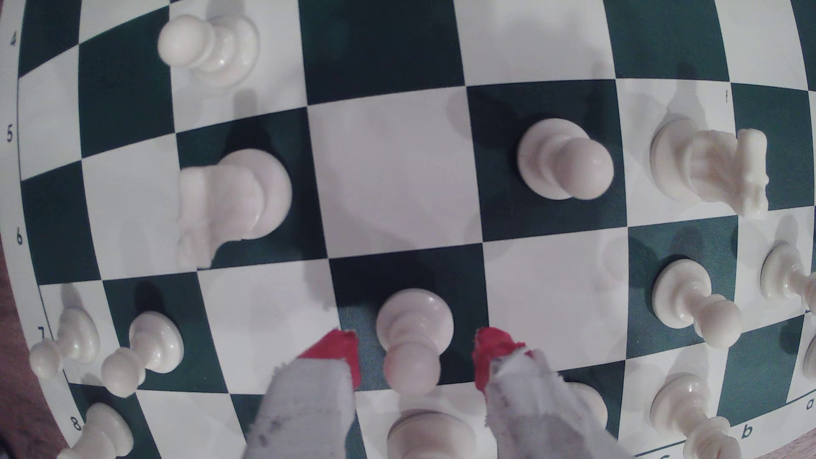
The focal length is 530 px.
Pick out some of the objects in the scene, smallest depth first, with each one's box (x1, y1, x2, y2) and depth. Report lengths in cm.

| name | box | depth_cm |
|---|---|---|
| white chess pawn | [517, 119, 614, 200] | 9.7 |
| white chess pawn | [158, 14, 259, 87] | 10.2 |
| white chess pawn | [650, 119, 769, 219] | 10.5 |
| white chess pawn | [177, 149, 292, 268] | 10.5 |
| white chess pawn | [376, 289, 453, 395] | 11.6 |
| white chess pawn | [652, 259, 742, 348] | 11.7 |
| white chess pawn | [760, 243, 816, 309] | 11.8 |
| green white chessboard | [0, 0, 816, 459] | 11.8 |
| white chess pawn | [101, 312, 184, 398] | 12.3 |
| white chess pawn | [29, 307, 100, 379] | 12.4 |
| white chess pawn | [650, 374, 741, 459] | 12.5 |
| white chess pawn | [567, 382, 608, 427] | 13.1 |

